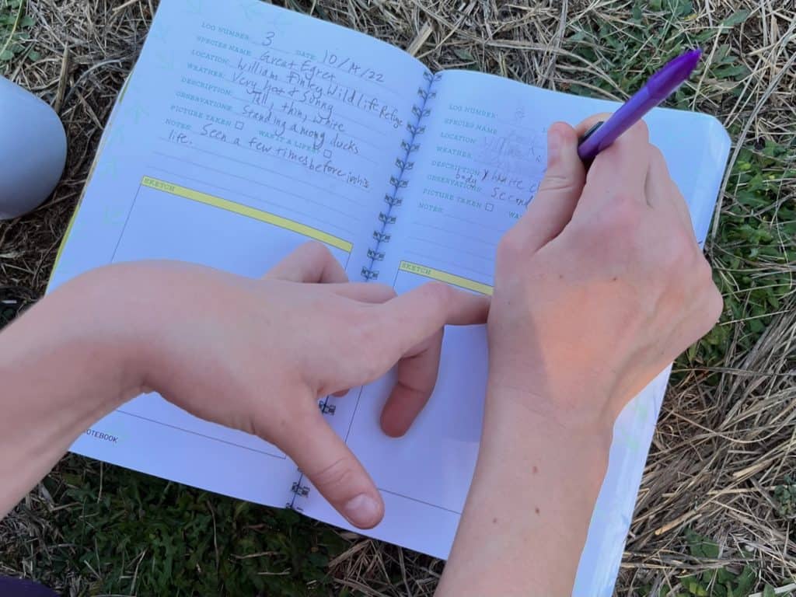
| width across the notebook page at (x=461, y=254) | 5.6 in. |
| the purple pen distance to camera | 14.5 in. |
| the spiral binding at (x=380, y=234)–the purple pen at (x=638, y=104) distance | 5.8 in. |
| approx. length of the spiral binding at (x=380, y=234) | 8.7 in. |
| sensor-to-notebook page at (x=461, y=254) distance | 17.9 in. |
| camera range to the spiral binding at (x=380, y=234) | 18.3 in. |
